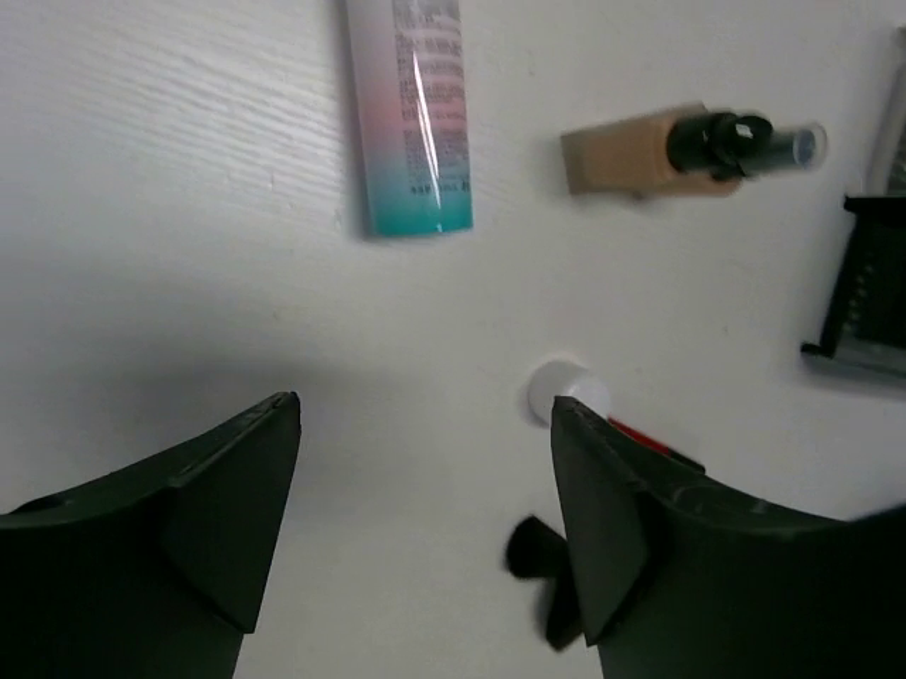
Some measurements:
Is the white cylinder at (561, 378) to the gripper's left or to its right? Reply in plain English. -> For alignment with the white cylinder at (561, 378), the direction of travel is right.
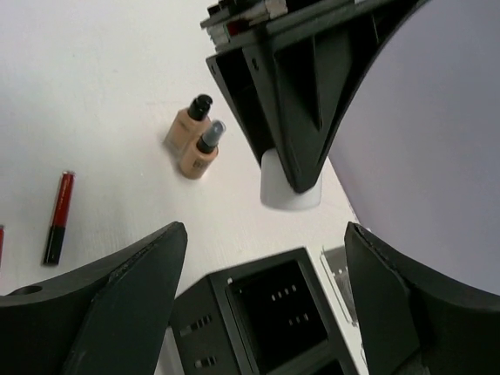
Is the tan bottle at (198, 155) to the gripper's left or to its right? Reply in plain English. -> For alignment with the tan bottle at (198, 155), the direction of travel is left.
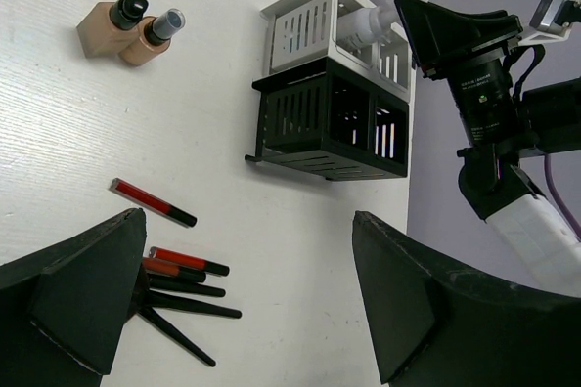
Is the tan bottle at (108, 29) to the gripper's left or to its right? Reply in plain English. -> For alignment with the tan bottle at (108, 29), the direction of travel is left.
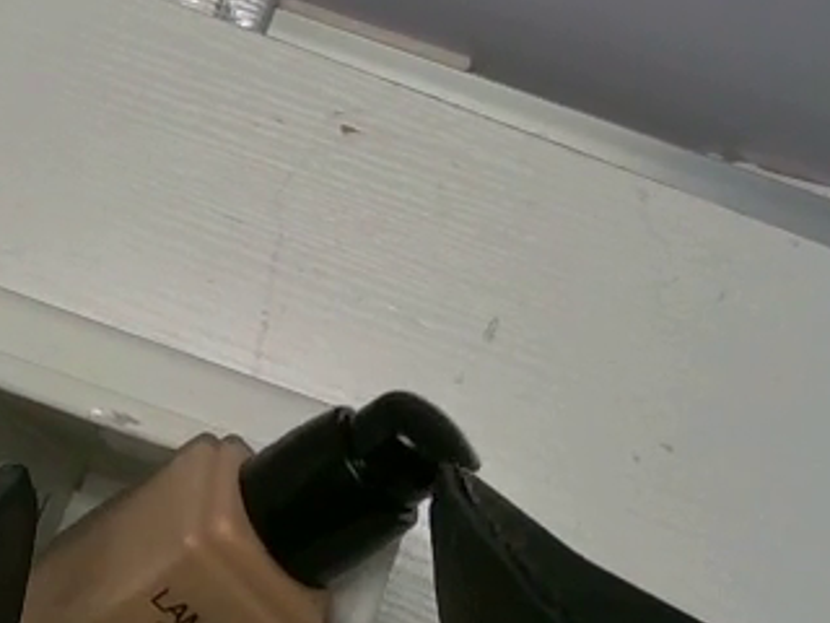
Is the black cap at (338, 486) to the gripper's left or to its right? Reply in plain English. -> For alignment with the black cap at (338, 486), the direction of travel is right.
